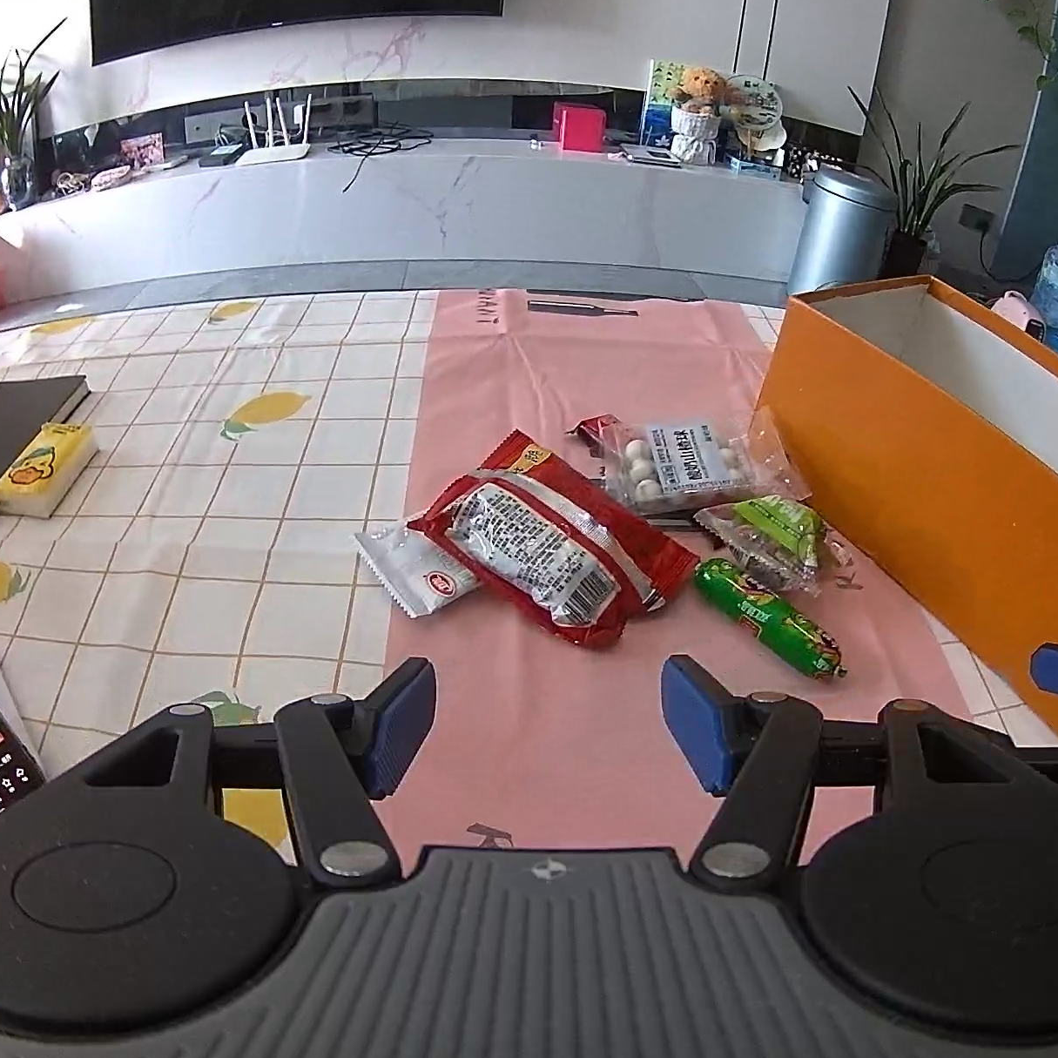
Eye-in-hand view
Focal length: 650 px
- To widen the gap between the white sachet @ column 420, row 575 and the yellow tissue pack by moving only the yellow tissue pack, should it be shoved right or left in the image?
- left
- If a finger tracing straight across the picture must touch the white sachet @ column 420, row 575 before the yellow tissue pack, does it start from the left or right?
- right
